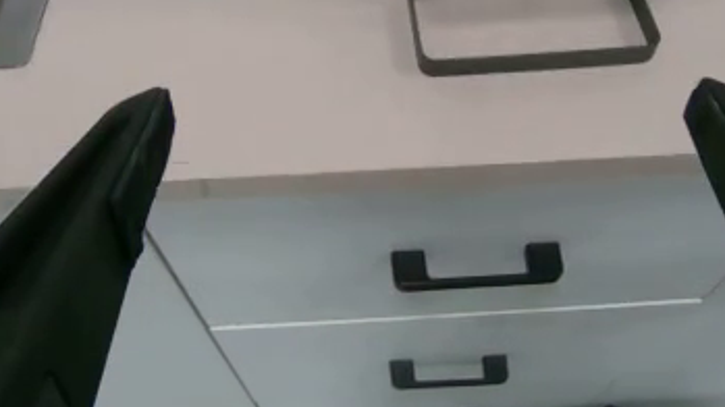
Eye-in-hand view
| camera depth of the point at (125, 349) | 0.534 metres. |
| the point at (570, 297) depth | 0.482 metres. |
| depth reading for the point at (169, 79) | 0.326 metres. |
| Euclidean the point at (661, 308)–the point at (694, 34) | 0.244 metres. |
